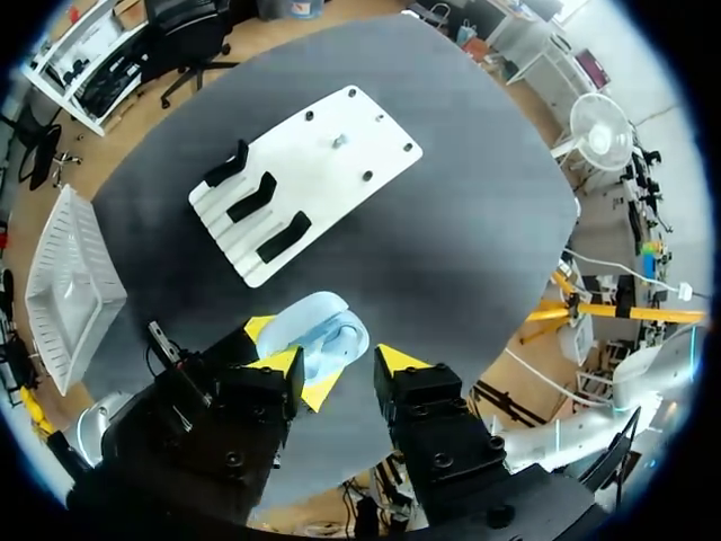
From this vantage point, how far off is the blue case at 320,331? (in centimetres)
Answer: about 10.9 centimetres
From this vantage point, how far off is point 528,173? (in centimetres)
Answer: about 35.3 centimetres
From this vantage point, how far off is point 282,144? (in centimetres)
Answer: about 28.1 centimetres
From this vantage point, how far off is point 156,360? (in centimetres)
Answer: about 24.8 centimetres
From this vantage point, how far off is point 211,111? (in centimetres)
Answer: about 27.5 centimetres
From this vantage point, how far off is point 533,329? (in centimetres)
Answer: about 118.2 centimetres
